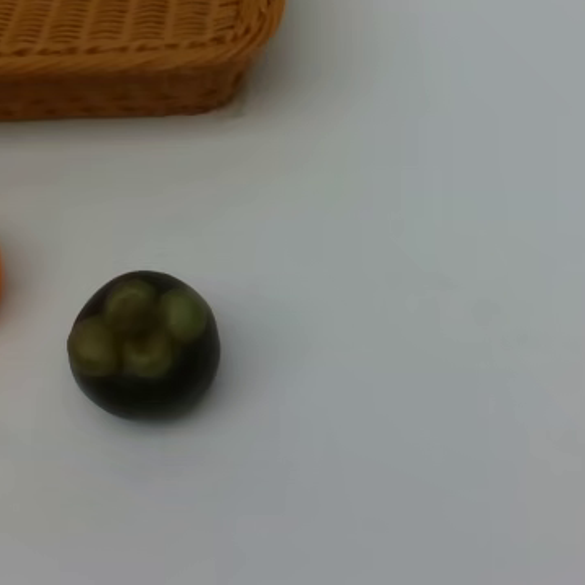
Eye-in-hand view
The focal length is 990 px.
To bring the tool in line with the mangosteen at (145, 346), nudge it left.
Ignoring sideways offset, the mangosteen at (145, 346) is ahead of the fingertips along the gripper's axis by 9.3 in.
